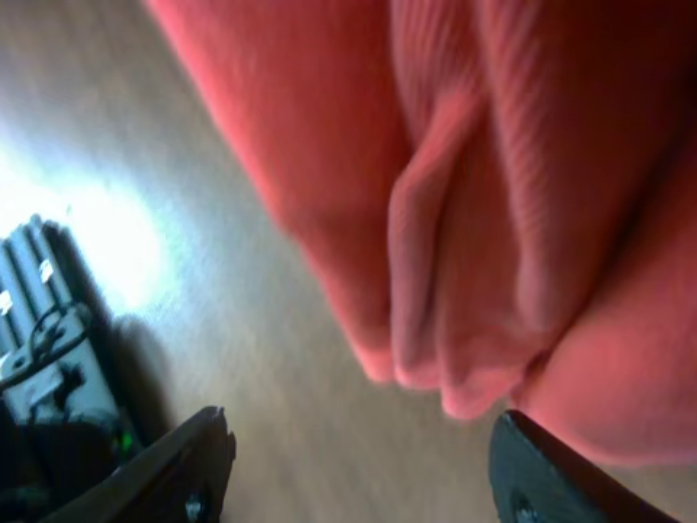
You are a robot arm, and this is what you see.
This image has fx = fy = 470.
In this photo, of the spot at pixel (150, 76) and the spot at pixel (257, 501), the one closer to the camera is the spot at pixel (257, 501).
Between the spot at pixel (299, 467) and the spot at pixel (497, 481), the distance is 24cm.
When the spot at pixel (497, 481) and the spot at pixel (23, 291) are compared by distance to the camera, the closer is the spot at pixel (497, 481).
From the lens, the spot at pixel (337, 358) is about 31cm away.
The distance from the camera to the spot at pixel (198, 170) is 38cm.
Relative to the camera, the spot at pixel (299, 467) sits at a depth of 30cm.
